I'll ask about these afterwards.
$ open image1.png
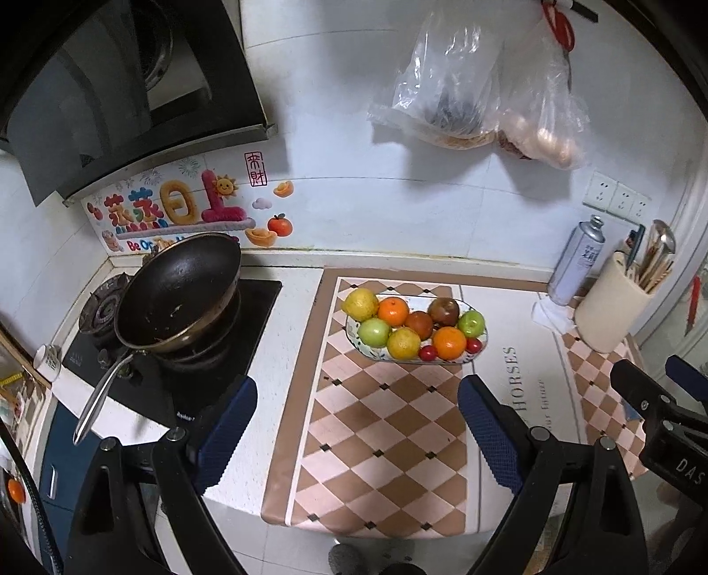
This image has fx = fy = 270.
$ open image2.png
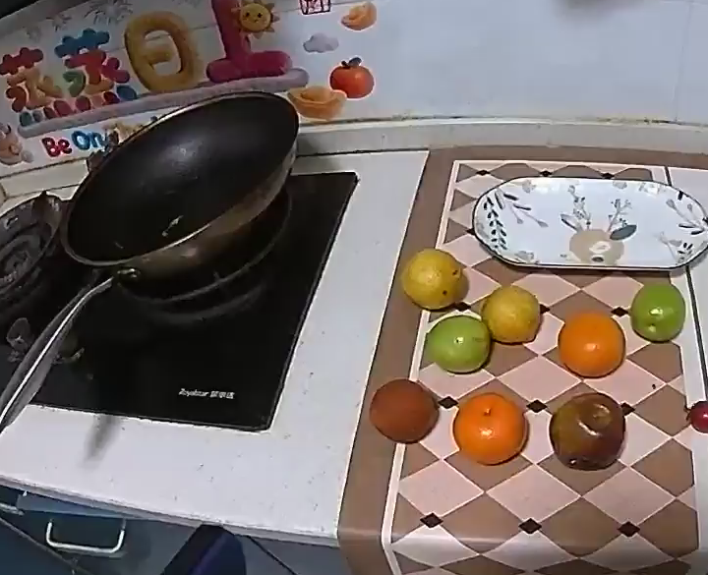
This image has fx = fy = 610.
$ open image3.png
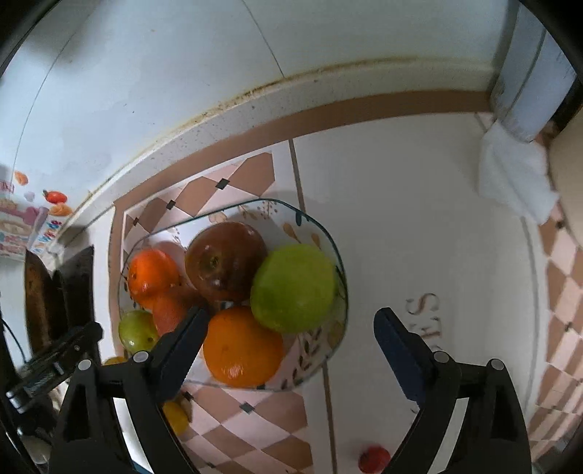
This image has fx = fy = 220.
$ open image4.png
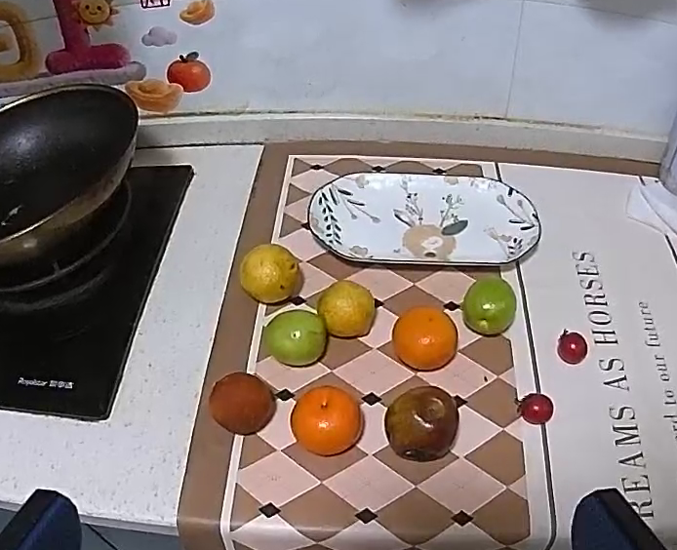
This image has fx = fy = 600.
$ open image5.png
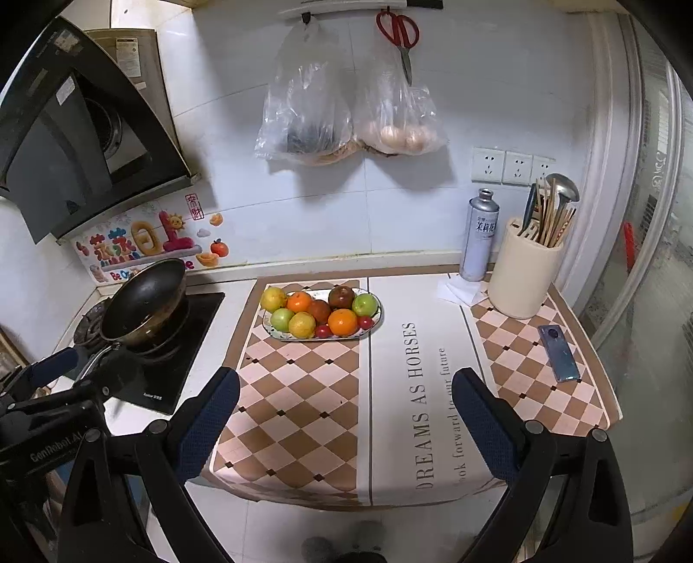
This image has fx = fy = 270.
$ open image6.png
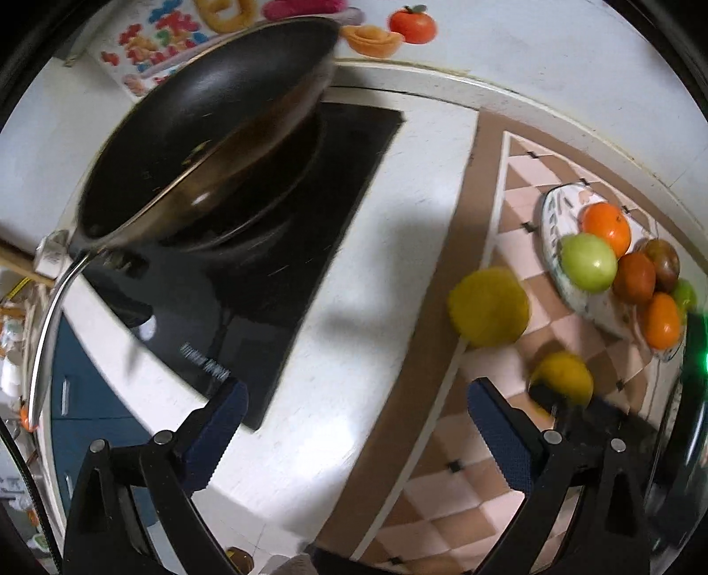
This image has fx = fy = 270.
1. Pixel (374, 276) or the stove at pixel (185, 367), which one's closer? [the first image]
The stove at pixel (185, 367).
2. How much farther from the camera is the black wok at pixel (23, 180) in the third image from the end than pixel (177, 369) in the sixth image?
46.5 centimeters.
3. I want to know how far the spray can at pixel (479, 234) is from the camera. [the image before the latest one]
Approx. 57.9 centimeters.
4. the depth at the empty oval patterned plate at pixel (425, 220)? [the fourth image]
Approx. 72.6 centimeters.
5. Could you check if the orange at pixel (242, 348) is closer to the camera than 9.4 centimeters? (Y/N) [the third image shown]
N.
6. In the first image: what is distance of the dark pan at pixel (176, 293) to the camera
Approx. 53.1 centimeters.
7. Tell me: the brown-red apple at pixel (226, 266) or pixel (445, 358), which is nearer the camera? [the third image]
Pixel (445, 358).
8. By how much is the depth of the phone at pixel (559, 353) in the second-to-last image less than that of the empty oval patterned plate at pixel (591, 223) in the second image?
22.5 centimeters.
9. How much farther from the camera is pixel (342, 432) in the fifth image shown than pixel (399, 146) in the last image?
14.4 centimeters.
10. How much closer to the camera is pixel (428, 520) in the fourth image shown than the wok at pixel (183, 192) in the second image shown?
31.0 centimeters.
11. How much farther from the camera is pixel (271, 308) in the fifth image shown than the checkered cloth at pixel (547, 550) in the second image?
16.1 centimeters.
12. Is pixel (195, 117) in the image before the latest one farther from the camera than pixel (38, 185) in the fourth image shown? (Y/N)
N.
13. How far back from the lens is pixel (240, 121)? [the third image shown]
Approx. 22.3 centimeters.
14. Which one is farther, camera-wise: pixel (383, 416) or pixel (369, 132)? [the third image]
Pixel (369, 132).
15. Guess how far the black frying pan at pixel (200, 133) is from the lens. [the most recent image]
Approx. 25.2 centimeters.
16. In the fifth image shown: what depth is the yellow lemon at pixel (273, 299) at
Approx. 60.0 centimeters.
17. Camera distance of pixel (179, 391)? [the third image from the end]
Approx. 57.6 centimeters.
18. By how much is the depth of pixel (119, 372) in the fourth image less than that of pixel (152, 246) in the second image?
15.0 centimeters.
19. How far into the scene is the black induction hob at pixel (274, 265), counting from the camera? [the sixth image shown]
Approx. 25.5 centimeters.
